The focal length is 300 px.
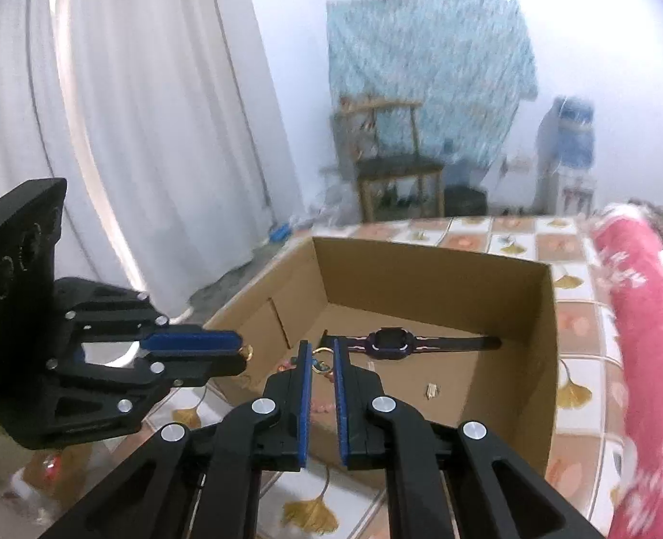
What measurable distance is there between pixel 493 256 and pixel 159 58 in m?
1.647

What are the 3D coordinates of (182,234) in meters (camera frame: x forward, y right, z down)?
(1.361, -0.758, -0.183)

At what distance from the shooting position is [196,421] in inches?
11.60

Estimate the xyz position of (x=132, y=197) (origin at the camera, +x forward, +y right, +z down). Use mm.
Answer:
(1094, -903, -339)

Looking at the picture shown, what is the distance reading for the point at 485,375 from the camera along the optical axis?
10.86 inches

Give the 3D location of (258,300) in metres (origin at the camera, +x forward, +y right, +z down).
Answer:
(0.318, -0.081, 0.034)

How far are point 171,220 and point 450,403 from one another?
1.430 metres

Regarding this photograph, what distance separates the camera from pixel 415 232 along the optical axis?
60.7 cm

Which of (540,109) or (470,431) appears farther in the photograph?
(540,109)

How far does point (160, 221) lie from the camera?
1242mm

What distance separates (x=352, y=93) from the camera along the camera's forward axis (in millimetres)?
1597

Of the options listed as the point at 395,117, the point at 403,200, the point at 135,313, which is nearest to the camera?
the point at 135,313

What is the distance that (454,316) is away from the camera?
0.336 meters

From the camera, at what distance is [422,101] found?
1.566 m

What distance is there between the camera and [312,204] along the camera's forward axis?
1797 millimetres

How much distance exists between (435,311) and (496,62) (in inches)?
67.24

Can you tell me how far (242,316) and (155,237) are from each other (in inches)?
47.65

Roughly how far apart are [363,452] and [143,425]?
0.371m

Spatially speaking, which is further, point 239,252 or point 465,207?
point 239,252

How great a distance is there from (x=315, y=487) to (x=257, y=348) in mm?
171

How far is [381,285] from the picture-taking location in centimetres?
37.5

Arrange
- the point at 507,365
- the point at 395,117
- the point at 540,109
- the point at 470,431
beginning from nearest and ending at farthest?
the point at 470,431
the point at 507,365
the point at 540,109
the point at 395,117

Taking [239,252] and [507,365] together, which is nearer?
[507,365]
